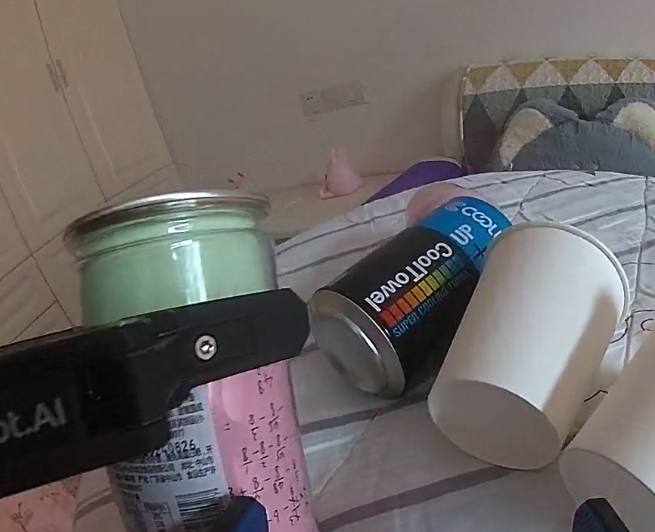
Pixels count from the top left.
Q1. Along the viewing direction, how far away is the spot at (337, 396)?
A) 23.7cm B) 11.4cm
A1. A

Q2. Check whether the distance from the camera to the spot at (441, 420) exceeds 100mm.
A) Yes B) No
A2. A

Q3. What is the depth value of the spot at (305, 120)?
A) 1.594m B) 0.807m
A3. A

